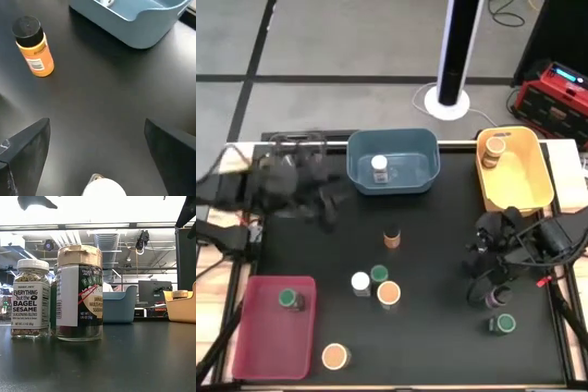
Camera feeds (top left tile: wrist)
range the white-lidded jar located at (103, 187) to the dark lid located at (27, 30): 230 millimetres
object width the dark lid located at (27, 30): 39 millimetres
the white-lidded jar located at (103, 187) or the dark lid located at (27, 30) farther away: the dark lid
